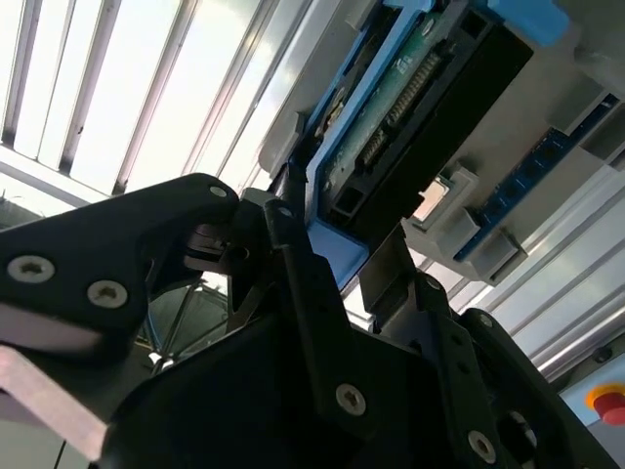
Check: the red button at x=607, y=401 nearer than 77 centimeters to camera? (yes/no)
Yes.

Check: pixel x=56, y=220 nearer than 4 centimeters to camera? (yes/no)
No.

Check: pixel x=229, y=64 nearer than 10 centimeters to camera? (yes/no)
No.

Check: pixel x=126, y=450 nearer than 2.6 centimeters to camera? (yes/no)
No.

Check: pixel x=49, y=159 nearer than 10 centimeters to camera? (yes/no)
No.

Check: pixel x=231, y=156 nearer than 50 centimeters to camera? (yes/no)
Yes.

